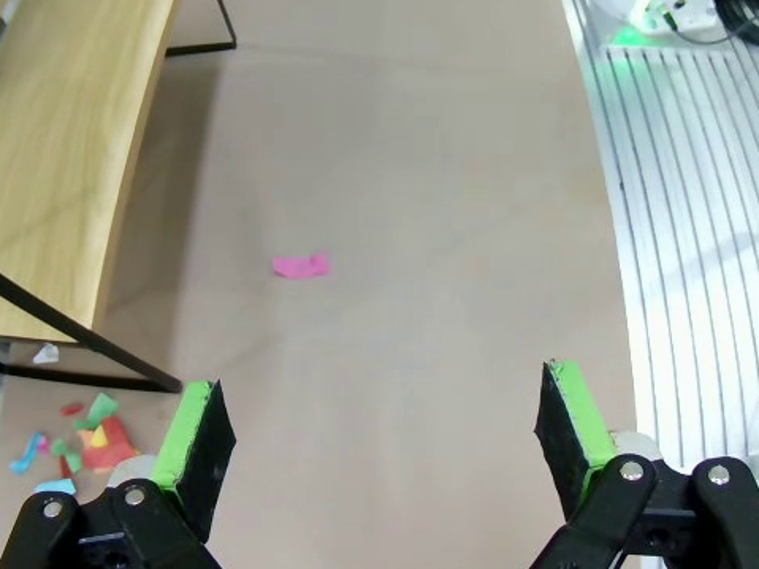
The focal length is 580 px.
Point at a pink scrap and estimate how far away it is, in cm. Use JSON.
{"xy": [300, 265], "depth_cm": 52.4}
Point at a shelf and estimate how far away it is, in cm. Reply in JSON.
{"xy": [5, 94], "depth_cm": 45.5}
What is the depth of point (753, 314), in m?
0.57
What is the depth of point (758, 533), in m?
0.06
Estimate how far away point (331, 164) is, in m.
0.57
